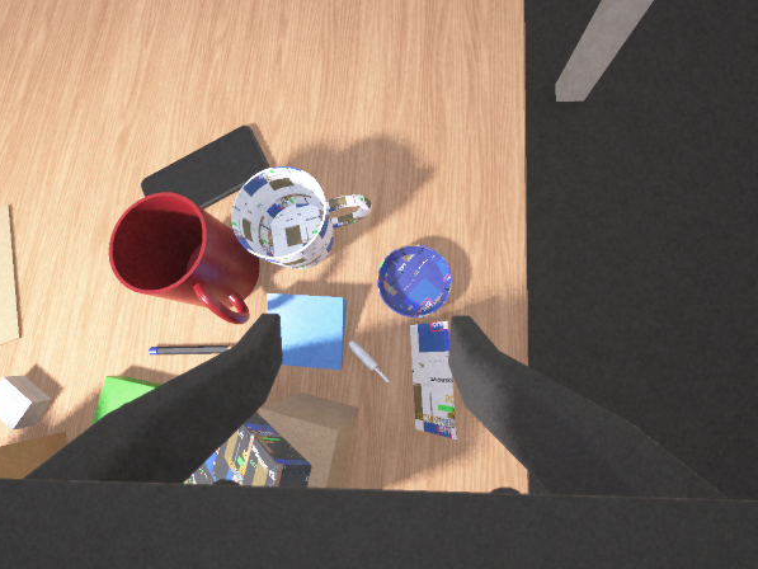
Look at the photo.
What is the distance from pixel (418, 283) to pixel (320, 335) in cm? 10.5
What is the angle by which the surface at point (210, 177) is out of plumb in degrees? 90
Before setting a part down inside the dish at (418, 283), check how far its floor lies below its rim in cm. 1.6
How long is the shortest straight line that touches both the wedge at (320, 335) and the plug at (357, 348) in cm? 0.5
